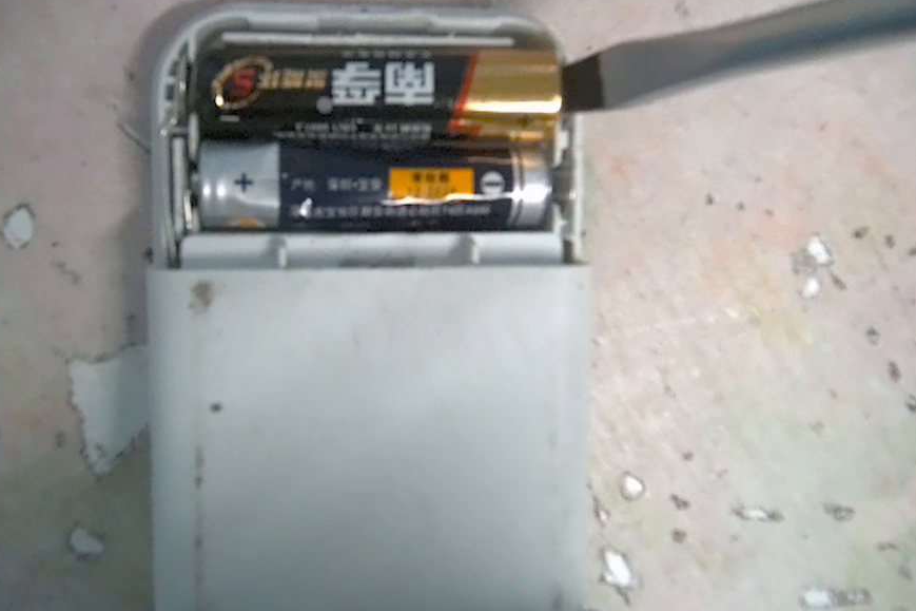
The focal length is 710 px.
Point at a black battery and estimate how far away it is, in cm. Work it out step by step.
Position in the image: (261, 183)
Opposite edges: (196, 184), (551, 189)
Size in the image = sqrt((551 - 196)^2 + (189 - 184)^2) = 355 px
Physical size ≈ 4.4 cm
Distance from the camera = focal length * physical size / size in the image = 710 * 4.4 / 355 = 8.8 cm
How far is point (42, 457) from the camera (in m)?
0.09
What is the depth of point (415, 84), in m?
0.09
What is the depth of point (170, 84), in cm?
8.9
